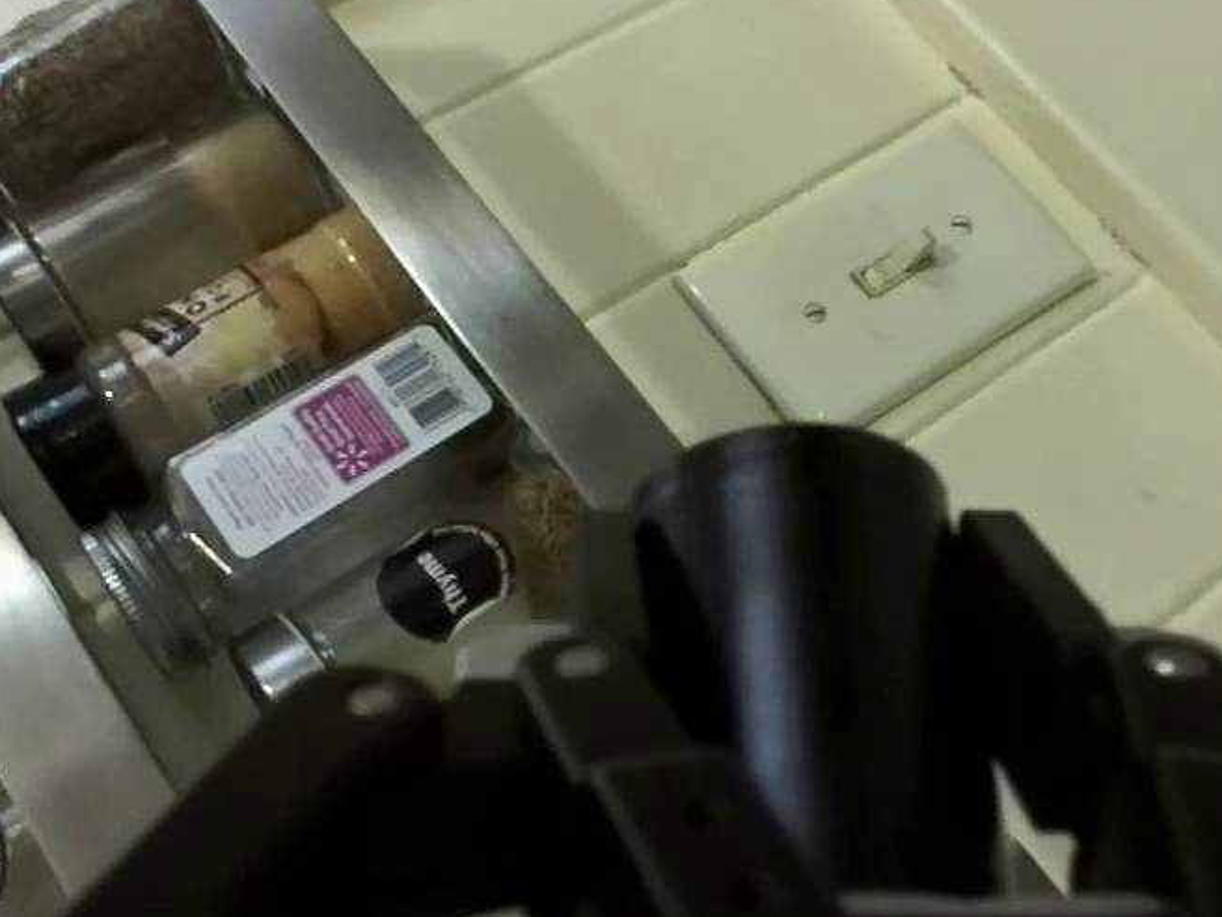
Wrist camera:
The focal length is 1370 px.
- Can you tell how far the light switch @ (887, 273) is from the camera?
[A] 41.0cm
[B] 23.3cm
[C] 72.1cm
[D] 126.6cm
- A
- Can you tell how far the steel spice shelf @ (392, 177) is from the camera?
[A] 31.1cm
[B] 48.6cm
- A
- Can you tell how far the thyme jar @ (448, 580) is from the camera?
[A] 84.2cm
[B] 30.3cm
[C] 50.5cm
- B
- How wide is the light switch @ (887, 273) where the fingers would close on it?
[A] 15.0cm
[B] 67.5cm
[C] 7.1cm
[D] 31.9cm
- C
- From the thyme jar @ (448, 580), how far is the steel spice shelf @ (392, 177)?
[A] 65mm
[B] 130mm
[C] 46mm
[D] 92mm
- D
